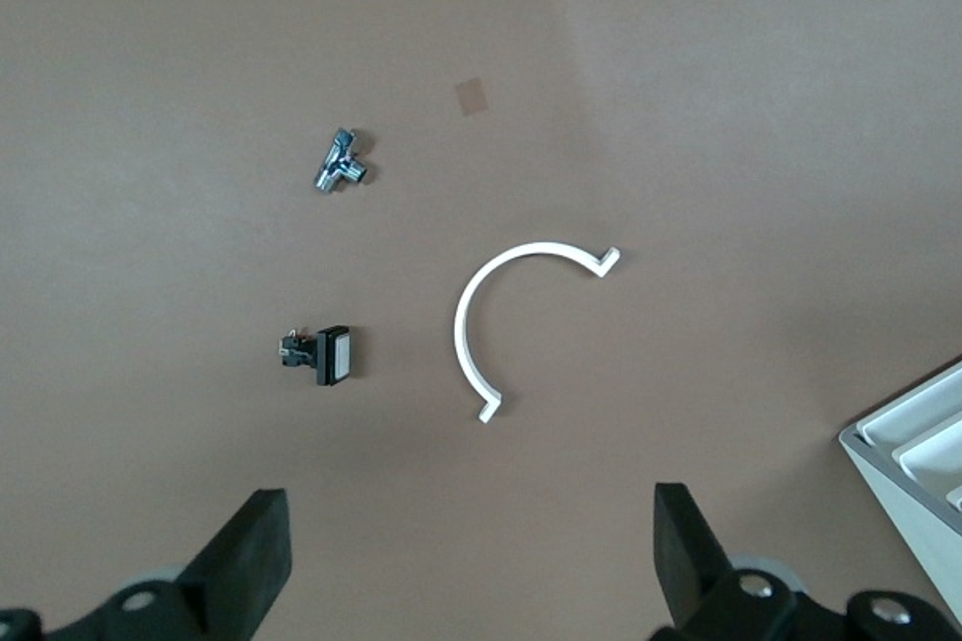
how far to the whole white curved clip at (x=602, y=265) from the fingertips about 15.6 in
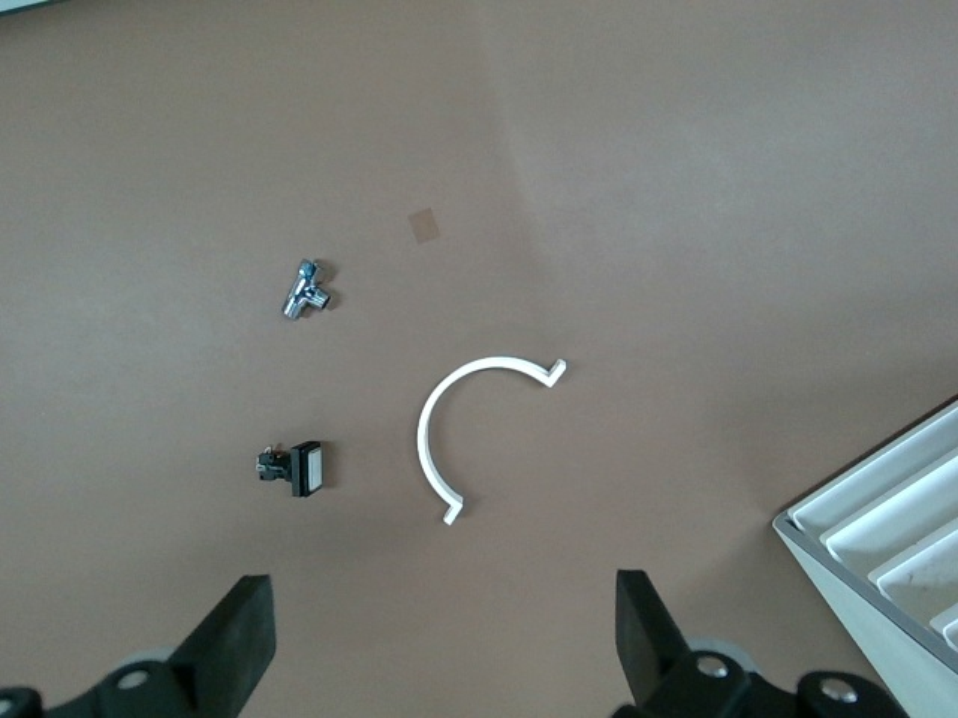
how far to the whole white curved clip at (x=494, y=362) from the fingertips about 16.2 in
